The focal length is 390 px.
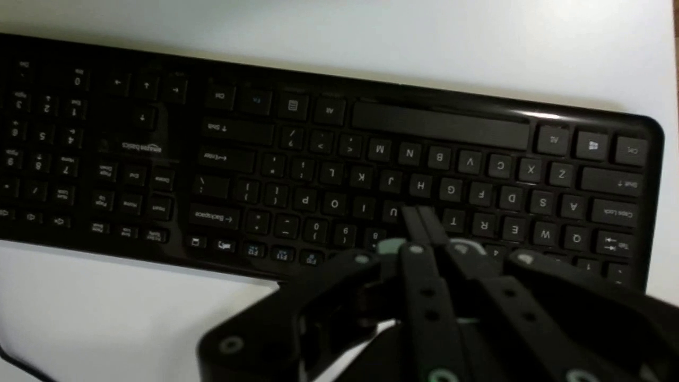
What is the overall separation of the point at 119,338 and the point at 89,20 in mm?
223

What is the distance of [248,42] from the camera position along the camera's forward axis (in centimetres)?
26.3

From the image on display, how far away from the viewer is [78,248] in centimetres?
25.7

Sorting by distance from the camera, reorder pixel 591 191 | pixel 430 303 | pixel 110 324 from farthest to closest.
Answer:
pixel 110 324, pixel 591 191, pixel 430 303

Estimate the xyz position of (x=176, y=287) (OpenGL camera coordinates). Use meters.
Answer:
(-0.116, -0.066, -0.274)

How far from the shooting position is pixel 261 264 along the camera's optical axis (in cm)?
25.2

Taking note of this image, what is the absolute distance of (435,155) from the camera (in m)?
0.244

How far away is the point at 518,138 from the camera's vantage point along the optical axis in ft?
0.793

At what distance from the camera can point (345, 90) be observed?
25.0cm

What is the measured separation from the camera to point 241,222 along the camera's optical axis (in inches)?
9.89

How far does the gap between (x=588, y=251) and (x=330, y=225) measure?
162mm

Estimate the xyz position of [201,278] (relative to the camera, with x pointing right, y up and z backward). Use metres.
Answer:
(-0.098, -0.060, -0.272)

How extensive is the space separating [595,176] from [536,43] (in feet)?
0.305

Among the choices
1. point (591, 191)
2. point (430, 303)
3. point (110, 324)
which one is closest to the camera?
point (430, 303)

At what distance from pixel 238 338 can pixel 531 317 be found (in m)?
0.066

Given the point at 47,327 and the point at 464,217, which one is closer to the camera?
the point at 464,217

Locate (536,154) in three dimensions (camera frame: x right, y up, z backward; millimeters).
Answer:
(121, 24, -244)

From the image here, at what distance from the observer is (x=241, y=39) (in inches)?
10.35

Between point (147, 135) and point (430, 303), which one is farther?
point (147, 135)

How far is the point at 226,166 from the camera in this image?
250 mm

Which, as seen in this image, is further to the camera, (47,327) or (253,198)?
(47,327)

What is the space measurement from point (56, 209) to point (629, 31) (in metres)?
0.390
